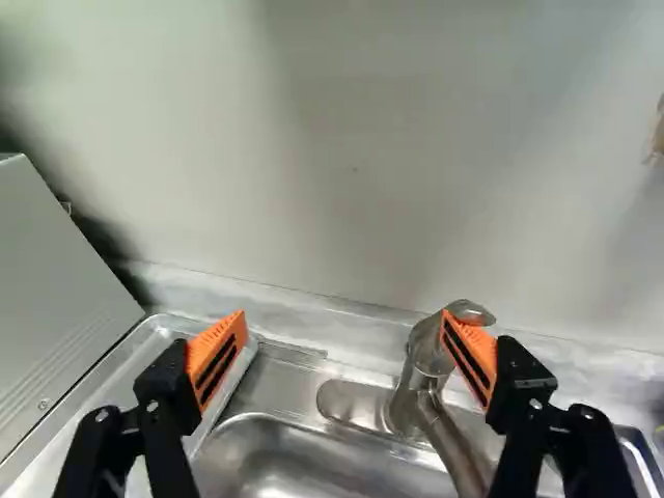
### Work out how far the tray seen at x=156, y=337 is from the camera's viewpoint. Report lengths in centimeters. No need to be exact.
45

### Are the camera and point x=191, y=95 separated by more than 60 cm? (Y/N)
N

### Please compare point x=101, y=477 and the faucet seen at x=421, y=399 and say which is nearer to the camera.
point x=101, y=477

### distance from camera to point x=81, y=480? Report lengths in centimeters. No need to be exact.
8

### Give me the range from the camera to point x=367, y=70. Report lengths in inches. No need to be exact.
8

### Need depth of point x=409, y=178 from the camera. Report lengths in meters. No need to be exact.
0.25

